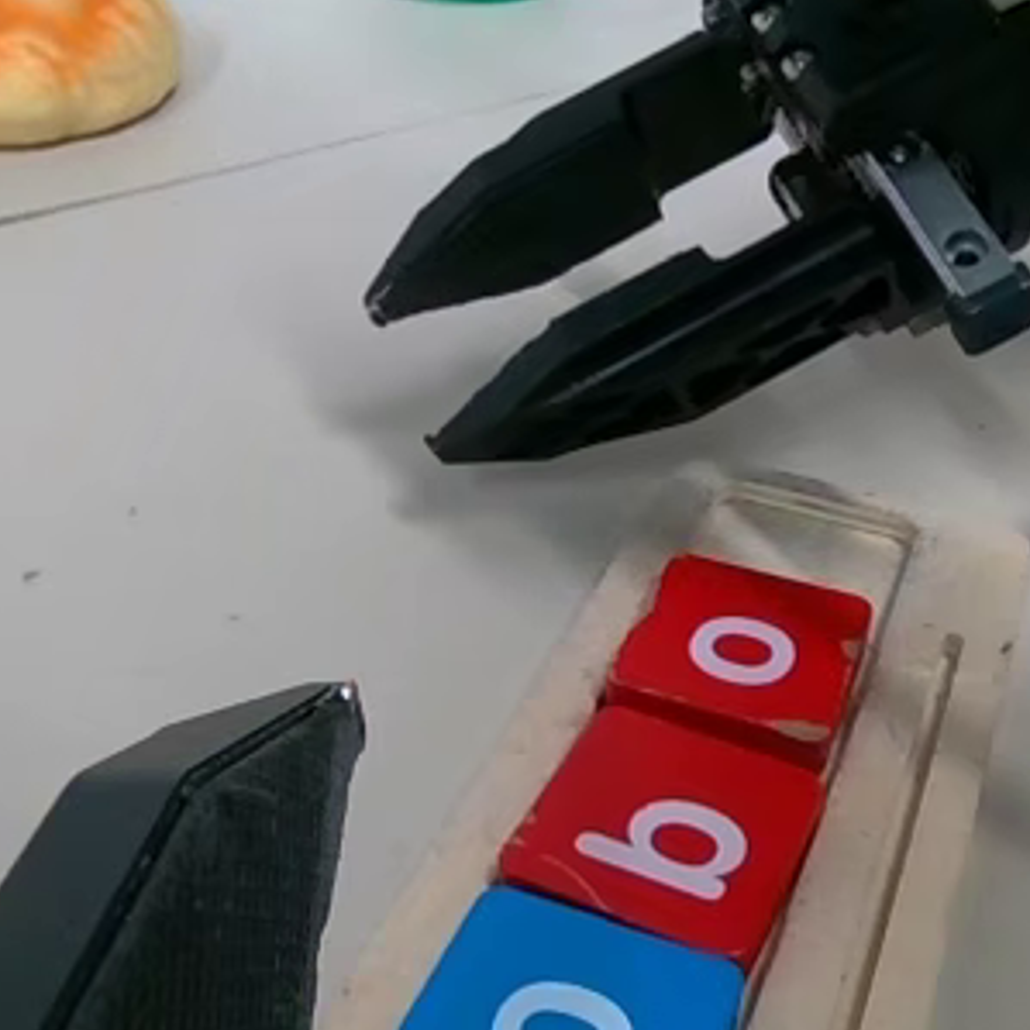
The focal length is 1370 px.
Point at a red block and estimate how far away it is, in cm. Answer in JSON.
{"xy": [673, 831], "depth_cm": 16.5}
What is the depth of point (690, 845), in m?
0.16
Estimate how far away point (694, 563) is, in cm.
20.7
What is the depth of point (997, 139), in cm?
19.7
